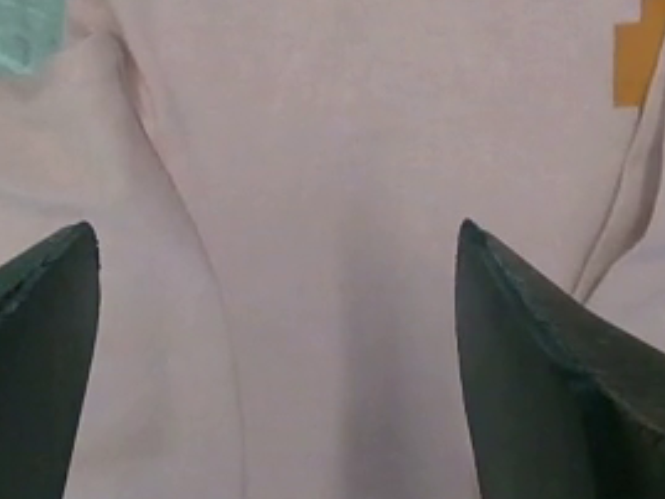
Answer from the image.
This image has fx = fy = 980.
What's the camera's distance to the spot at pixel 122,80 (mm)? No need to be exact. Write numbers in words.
two hundred fifty-seven millimetres
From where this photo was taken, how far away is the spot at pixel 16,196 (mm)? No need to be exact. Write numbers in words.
two hundred seventy millimetres
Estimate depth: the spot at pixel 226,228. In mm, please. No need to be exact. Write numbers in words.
two hundred sixty-three millimetres
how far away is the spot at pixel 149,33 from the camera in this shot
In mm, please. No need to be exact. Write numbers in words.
two hundred fifty-three millimetres
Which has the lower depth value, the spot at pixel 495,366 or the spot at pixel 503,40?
the spot at pixel 495,366
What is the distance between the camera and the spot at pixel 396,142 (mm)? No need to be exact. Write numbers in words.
two hundred fifty-four millimetres
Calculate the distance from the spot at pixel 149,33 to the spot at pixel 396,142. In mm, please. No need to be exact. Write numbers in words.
seventy-two millimetres
